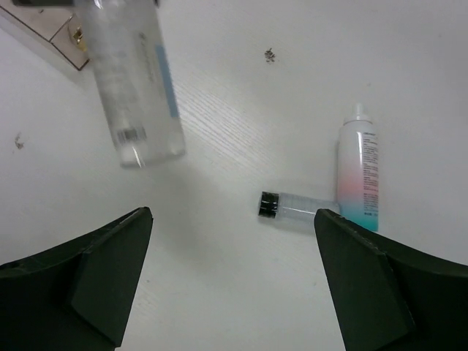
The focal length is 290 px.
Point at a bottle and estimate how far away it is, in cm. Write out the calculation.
Location: (358, 149)
Edges: (338, 167), (377, 167)
Size in the image = 377 - 338 = 39 px
Actual size ~ 4.2 cm
Distance from the camera = focal length * actual size / size in the image = 290 * 4.2 / 39 = 31.2 cm
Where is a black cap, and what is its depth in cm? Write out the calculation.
Location: (268, 200)
Edges: (267, 217), (270, 192)
Size in the image = sqrt((270 - 267)**2 + (217 - 192)**2) = 25 px
Actual size ~ 2.8 cm
Distance from the camera = focal length * actual size / size in the image = 290 * 2.8 / 25 = 32.5 cm
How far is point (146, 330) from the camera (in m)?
0.329
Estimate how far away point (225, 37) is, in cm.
40.0
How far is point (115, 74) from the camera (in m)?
0.147
